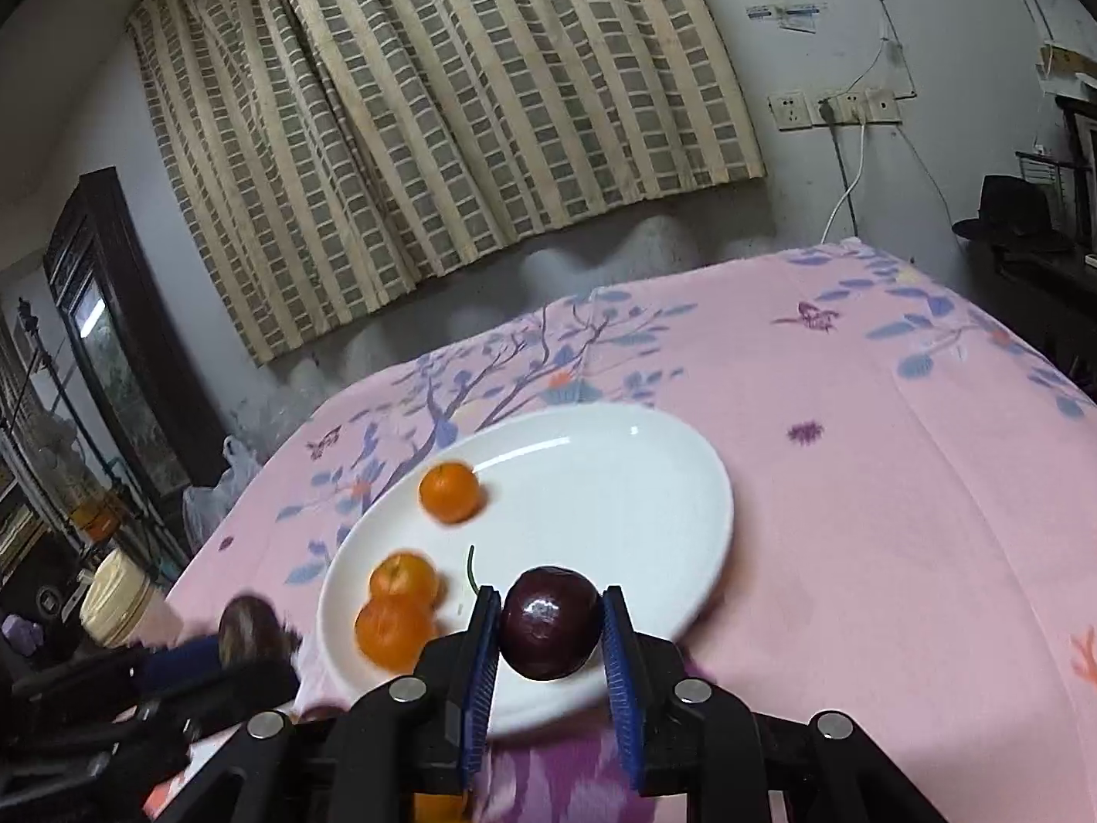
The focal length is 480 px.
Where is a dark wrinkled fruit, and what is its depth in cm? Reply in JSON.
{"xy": [550, 615], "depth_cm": 10.9}
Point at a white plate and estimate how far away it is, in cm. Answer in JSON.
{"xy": [615, 493], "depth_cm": 30.0}
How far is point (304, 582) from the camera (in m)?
0.36
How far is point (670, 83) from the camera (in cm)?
66.2
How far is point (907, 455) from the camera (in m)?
0.22
